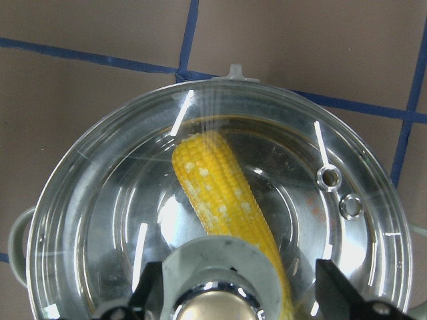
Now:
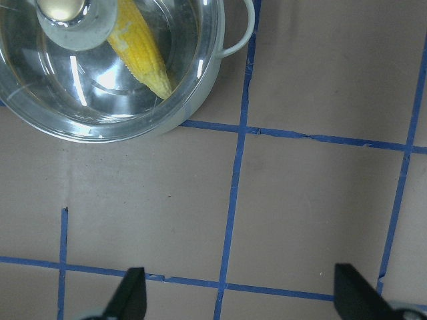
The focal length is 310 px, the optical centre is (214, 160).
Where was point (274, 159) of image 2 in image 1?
out of view
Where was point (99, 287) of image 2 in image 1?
out of view
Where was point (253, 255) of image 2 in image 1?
out of view
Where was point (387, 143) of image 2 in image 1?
out of view
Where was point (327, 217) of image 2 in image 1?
out of view
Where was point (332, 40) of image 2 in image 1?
out of view
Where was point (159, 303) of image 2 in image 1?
out of view
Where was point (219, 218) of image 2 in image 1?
out of view
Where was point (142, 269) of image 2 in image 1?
on the gripper
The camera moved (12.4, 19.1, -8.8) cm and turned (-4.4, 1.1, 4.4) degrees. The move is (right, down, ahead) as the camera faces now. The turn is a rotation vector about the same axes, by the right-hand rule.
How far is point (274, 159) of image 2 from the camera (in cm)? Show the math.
Same point in image 1: out of view, so can't triangulate
Depth: about 44.2 cm
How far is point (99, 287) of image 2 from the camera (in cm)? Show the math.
Same point in image 1: out of view, so can't triangulate
Depth: about 47.6 cm
